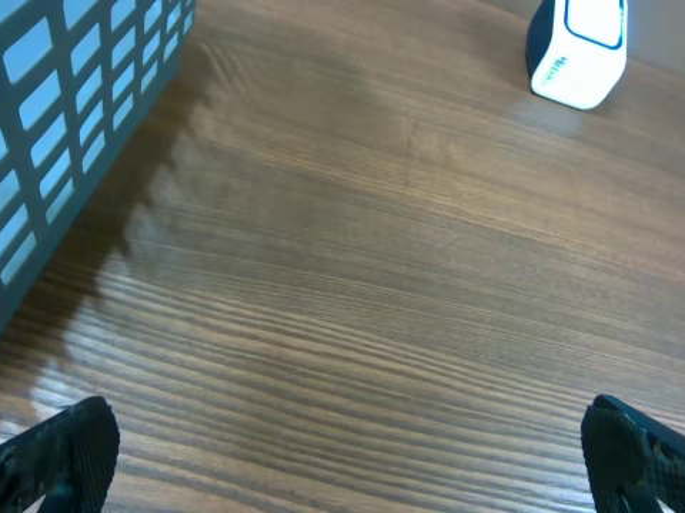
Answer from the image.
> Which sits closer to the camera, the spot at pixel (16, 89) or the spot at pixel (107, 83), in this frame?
The spot at pixel (16, 89) sits closer.
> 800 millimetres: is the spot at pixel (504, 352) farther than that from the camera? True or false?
false
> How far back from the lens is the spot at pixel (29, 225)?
About 226 millimetres.
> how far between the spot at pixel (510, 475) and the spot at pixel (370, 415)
Just about 94 millimetres.
